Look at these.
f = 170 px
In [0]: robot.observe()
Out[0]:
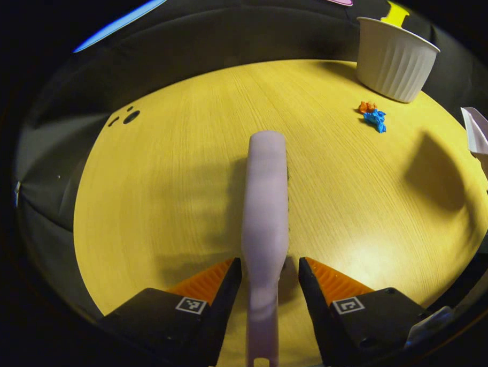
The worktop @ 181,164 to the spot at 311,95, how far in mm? 237 mm
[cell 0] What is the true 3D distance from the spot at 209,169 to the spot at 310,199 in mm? 114 mm
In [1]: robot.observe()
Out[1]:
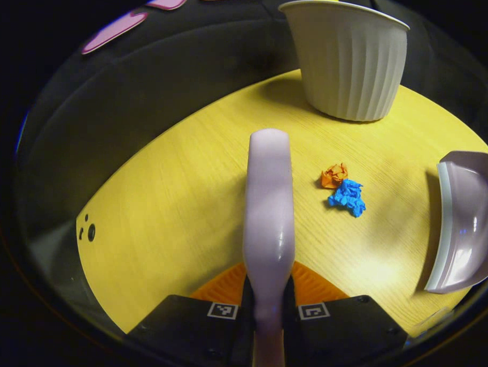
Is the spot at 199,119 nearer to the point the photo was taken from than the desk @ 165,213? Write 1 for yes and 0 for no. 0
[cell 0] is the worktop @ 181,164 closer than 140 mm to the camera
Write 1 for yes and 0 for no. 0
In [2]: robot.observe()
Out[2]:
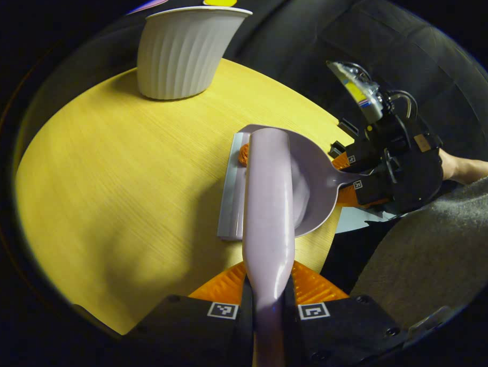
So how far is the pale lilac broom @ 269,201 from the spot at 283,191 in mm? 13 mm
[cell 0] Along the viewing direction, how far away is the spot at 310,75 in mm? 276 mm
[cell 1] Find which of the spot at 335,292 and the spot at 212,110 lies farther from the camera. the spot at 212,110
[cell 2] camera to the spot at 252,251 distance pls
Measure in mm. 103 mm
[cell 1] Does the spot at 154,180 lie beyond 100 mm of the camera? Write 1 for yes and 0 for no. 1
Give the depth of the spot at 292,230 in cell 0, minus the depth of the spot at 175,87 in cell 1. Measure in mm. -106 mm
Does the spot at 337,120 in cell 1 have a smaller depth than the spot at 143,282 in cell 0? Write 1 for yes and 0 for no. 0
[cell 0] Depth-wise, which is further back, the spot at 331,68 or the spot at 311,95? the spot at 331,68
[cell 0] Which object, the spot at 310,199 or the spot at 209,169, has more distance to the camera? the spot at 209,169
